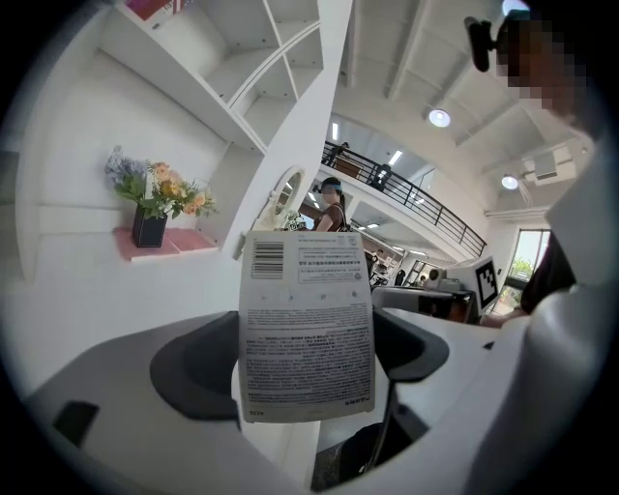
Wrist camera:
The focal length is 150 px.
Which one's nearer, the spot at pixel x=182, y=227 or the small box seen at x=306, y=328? It's the small box seen at x=306, y=328.
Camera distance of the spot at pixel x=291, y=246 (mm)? About 99 millimetres from the camera.
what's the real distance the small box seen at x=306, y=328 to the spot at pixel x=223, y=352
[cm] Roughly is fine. Just about 5 centimetres.
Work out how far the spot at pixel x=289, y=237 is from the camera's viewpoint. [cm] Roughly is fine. 10 centimetres or so.
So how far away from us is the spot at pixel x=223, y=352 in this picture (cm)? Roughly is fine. Roughly 7 centimetres from the viewpoint.
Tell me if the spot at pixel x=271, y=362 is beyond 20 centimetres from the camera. nope
